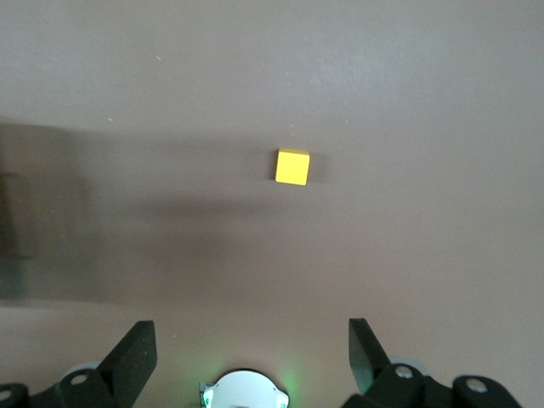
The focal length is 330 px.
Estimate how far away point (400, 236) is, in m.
0.61
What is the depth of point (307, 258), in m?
0.63
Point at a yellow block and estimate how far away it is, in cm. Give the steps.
Pixel: (293, 161)
Edge pixels: (290, 183), (294, 151)
Apparent size = sqrt((294 - 290)^2 + (183 - 151)^2) = 32 px
Real size: about 5.2 cm
Distance from the camera = focal length * real size / apparent size = 330 * 5.2 / 32 = 53.6 cm
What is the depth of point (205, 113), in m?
0.56
